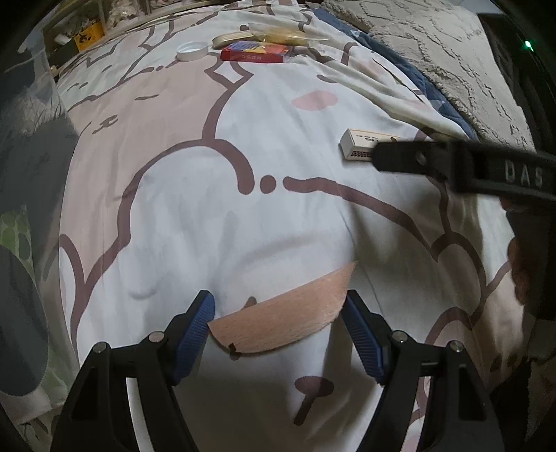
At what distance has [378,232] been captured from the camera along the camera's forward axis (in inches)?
5.40

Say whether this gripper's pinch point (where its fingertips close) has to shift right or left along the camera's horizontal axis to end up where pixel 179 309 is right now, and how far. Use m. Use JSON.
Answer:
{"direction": "left", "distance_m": 0.056}

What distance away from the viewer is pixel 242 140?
0.15 m

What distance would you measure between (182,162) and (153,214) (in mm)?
46

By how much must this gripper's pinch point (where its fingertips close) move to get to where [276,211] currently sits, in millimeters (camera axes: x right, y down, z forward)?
(1, -52, 5)

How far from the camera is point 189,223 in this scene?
0.13 meters

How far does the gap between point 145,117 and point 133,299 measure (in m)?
0.18

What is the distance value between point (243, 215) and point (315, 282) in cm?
6.0

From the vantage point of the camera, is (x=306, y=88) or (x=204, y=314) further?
(x=306, y=88)

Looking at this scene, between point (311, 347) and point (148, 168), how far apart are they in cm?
17.2

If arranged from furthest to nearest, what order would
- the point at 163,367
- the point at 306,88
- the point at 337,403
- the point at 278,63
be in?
the point at 278,63 → the point at 306,88 → the point at 337,403 → the point at 163,367

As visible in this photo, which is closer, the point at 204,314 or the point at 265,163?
the point at 204,314

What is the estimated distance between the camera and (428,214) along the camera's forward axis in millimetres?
148

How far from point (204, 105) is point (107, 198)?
122mm

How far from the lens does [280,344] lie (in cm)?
10.3

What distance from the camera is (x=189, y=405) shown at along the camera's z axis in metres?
0.09

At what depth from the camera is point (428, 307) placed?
4.86 inches

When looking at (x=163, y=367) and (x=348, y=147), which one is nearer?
(x=163, y=367)

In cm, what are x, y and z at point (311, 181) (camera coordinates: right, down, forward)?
(2.5, -4.0, 14.5)

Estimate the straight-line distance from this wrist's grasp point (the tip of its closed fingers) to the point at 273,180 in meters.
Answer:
0.08

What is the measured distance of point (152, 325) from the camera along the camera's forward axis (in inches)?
4.21

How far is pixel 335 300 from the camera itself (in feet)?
0.35

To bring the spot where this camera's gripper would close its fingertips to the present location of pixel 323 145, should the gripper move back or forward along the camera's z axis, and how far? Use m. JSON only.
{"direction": "forward", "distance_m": 0.027}

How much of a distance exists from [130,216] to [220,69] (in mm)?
215

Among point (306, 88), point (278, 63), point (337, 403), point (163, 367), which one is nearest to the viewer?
point (163, 367)

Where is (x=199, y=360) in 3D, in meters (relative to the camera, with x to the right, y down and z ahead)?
(-0.043, 0.069, 0.103)

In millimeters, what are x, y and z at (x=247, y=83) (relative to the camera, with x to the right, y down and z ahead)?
(-31, -169, 187)
